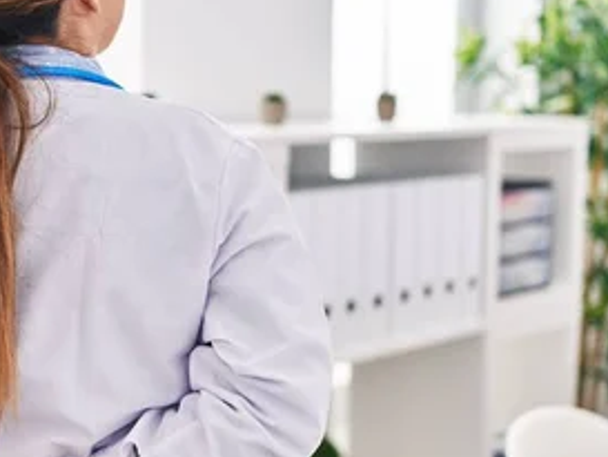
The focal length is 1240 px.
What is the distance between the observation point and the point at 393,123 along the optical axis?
257 centimetres

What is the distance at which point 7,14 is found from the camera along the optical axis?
1.12 meters

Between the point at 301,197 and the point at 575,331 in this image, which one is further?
the point at 575,331

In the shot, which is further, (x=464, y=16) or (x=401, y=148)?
(x=464, y=16)

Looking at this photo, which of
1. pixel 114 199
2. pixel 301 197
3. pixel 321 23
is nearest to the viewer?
pixel 114 199

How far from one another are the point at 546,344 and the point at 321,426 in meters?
1.95

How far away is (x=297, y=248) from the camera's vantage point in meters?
1.17

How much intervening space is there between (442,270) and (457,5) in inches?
46.7

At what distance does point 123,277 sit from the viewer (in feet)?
3.61

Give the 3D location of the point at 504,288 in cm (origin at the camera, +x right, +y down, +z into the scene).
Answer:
(44, 13, 276)

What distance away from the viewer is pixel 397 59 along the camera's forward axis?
3.27m

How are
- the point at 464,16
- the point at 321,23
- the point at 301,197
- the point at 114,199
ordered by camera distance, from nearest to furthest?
the point at 114,199, the point at 301,197, the point at 321,23, the point at 464,16

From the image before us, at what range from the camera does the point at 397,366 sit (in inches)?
112

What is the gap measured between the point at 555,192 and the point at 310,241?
92 centimetres

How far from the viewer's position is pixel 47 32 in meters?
1.14

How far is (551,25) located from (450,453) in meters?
1.07

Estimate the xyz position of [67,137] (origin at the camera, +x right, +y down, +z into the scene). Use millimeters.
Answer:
(-211, -82, 1098)

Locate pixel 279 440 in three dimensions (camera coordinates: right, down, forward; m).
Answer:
(-0.02, 0.20, 1.14)

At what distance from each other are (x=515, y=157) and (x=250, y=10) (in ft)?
2.90

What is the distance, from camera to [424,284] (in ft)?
8.15

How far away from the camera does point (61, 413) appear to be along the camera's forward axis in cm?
111

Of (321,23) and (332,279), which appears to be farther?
(321,23)

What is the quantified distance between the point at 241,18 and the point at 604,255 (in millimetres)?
1221
